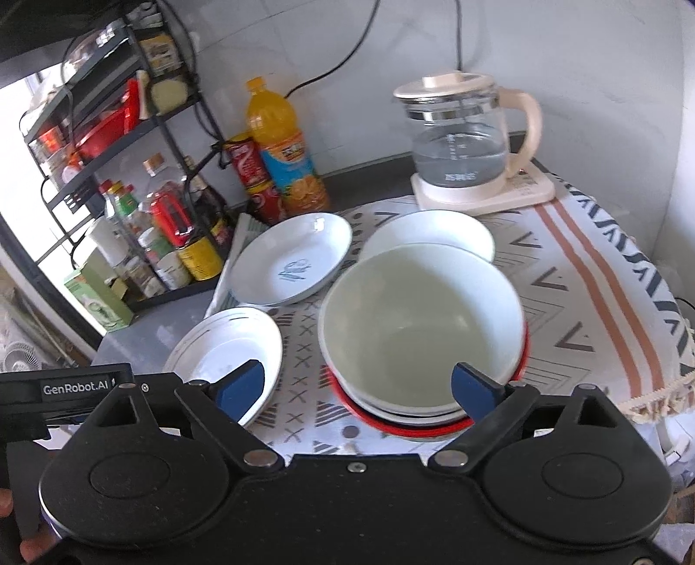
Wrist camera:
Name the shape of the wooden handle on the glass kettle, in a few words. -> The handle isn't wooden; it's cream plastic.
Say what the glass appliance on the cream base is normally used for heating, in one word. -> Water
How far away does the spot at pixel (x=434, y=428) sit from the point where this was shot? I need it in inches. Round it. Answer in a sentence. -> From where the picture was taken, the spot at pixel (x=434, y=428) is about 8 inches away.
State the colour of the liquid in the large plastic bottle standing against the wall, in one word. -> Orange
